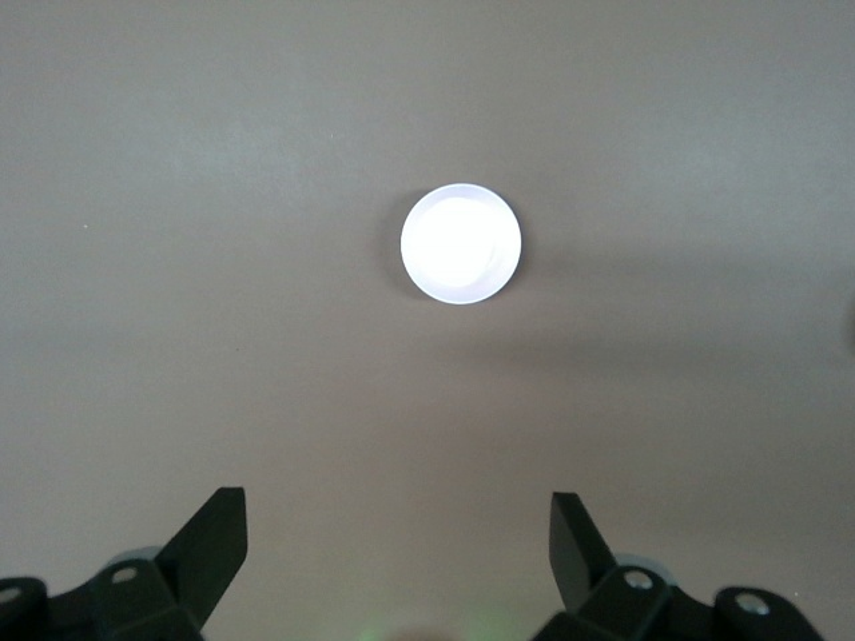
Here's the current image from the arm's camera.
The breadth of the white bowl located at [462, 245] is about 5 in.
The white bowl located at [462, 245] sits 22 in from the camera.
